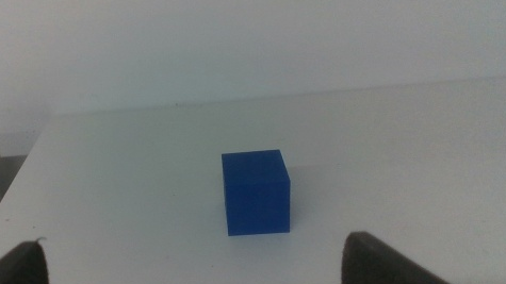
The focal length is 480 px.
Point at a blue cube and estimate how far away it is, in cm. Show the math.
Location: (257, 191)
Edges: (254, 151), (260, 233)
Size in pixels = sqrt((260 - 254)**2 + (233 - 151)**2) = 82 px
Actual size ~ 6.8 cm
Depth = focal length * actual size / size in pixels = 480 * 6.8 / 82 = 39.8 cm
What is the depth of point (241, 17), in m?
0.578
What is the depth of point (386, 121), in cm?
53.6
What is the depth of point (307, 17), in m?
0.577
